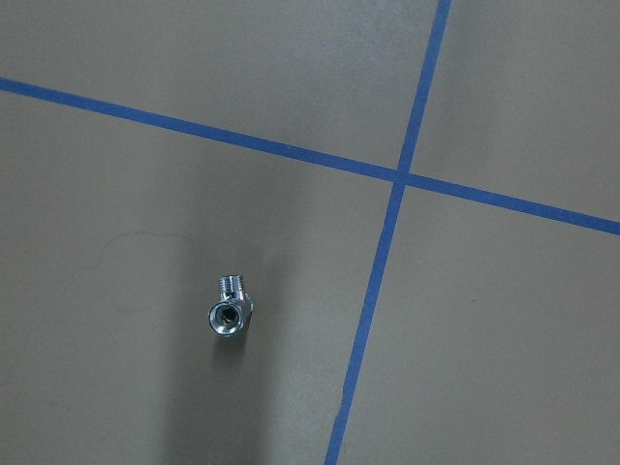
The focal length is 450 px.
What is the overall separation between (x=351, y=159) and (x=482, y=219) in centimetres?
11.8

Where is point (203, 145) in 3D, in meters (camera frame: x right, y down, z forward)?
(-0.087, -0.072, 0.372)

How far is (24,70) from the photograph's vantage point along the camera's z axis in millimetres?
375

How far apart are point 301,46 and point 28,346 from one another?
13.42 inches

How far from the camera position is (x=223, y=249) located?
0.37m

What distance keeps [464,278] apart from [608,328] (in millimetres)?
124

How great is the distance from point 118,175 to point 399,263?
0.24 m

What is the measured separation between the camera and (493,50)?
0.36m

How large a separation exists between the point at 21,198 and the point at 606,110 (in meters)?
0.49

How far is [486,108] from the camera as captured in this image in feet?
1.19

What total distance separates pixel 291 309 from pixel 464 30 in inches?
10.54

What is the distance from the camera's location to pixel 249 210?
372 mm

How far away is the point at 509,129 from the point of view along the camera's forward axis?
0.36 metres

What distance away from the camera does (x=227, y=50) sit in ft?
1.21

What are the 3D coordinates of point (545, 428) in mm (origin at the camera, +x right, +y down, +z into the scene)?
(195, 161, 367)

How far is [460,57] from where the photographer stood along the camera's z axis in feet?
1.19

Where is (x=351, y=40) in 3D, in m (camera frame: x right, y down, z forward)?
(0.035, -0.157, 0.366)

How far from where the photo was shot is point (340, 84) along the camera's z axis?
14.44 inches
